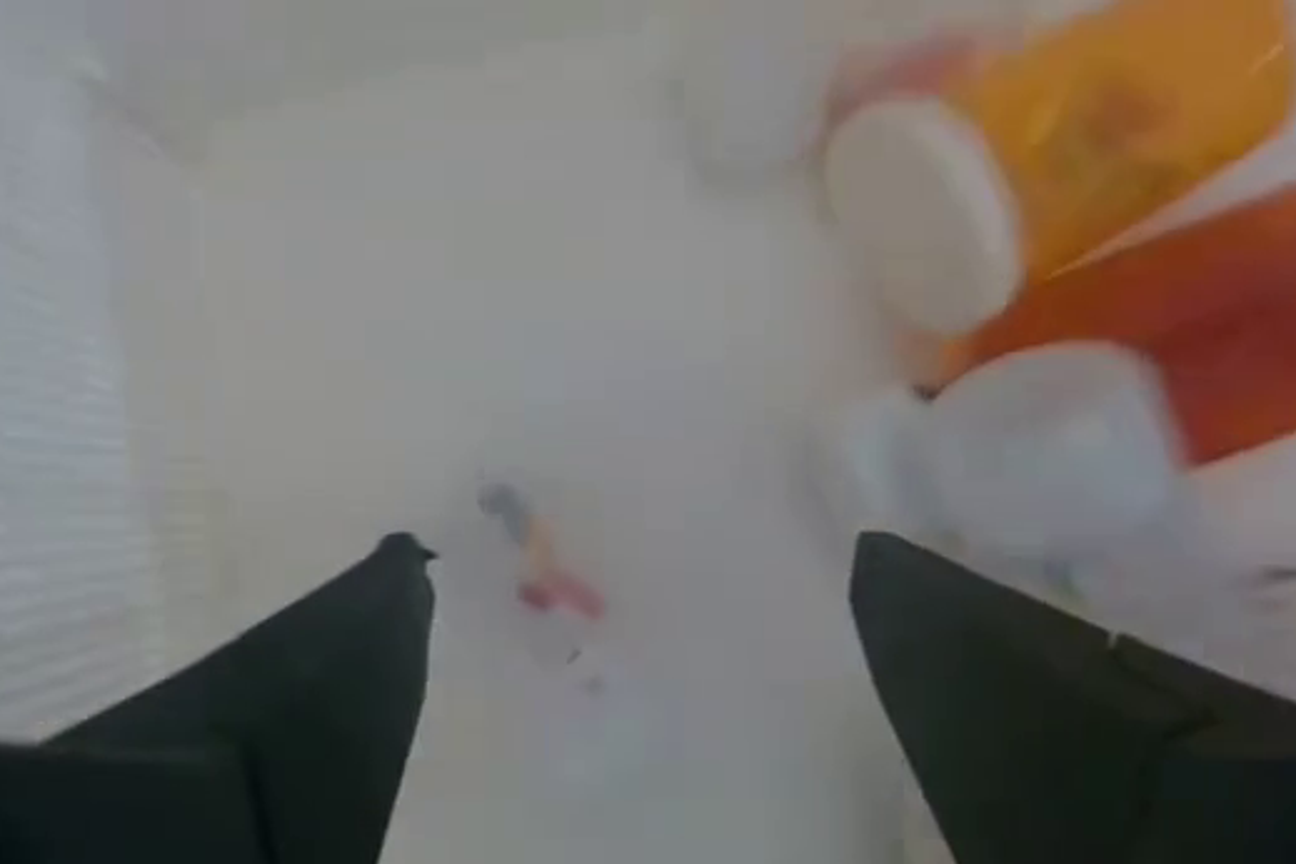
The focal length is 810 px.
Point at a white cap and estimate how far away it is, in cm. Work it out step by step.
Position in the image: (917, 188)
Endpoints: (871, 106), (980, 323)
Size in pixels = sqrt((980 - 871)^2 + (323 - 106)^2) = 243 px
Actual size: about 4.8 cm
Depth = focal length * actual size / size in pixels = 810 * 4.8 / 243 = 16.0 cm
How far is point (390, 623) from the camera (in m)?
0.098
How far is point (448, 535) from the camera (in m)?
0.179
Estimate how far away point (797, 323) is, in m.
0.177
